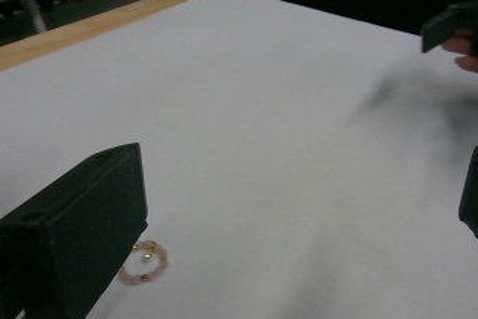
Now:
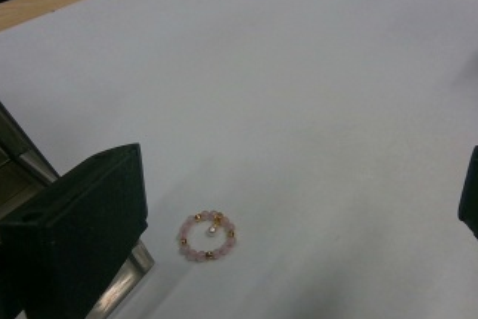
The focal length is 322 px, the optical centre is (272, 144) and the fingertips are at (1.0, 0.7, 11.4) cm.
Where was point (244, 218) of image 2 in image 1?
[177, 244]
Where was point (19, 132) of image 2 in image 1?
out of view
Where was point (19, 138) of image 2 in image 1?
out of view
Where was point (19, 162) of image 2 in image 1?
out of view
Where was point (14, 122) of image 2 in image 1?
out of view
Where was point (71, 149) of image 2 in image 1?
[11, 200]
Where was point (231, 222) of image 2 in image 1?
[163, 248]
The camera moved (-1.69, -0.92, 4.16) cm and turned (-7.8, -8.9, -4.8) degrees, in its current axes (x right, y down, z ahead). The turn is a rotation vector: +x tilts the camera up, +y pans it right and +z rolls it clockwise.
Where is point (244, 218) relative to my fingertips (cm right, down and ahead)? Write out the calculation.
Same point in image 1: (177, 244)
Lens distortion: small
Corrected for the turn = (177, 244) rotated by (7.8, 8.9, 4.8) degrees = (226, 189)
Disparity in y = 189 - 218 = -29 px
Pixels from centre = 189 - 144 = 45 px
Depth = (focal length · move down - pixels from centre · move ahead) / disparity = (322 · (-0.92) - 45 · 4.16) / (-29) = (-296.24 - 187.2) / (-29) = -483.44 / (-29) = 16.7 cm
Right of the camera = (x - centre x) · depth / focal length = (244 - 272) · 16.7 / 322 = -1.5 cm
Down from the camera = (y - centre y) · depth / focal length = (218 - 144) · 16.7 / 322 = 3.8 cm
From the fingertips = (right, down, depth) - fingertips = (-1.5, 3.8, 16.7) - (1.0, 0.7, 11.4) = (-2.5, 3.1, 5.3) cm
Would the fingertips close on that exact spot? no
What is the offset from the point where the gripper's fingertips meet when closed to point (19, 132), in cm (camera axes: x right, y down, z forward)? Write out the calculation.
Same point in image 1: out of view, so can't triangulate
Depth ≈ 13.4 cm
Right of the camera = (x - centre x) · depth / focal length = (19 - 272) · 13.4 / 322 = -10.5 cm
Down from the camera = (y - centre y) · depth / focal length = (132 - 144) · 13.4 / 322 = -0.5 cm
From the fingertips = (right, down, depth) - fingertips = (-10.5, -0.5, 13.4) - (1.0, 0.7, 11.4) = (-11.5, -1.2, 2.0) cm
Would the fingertips close on that exact spot? no
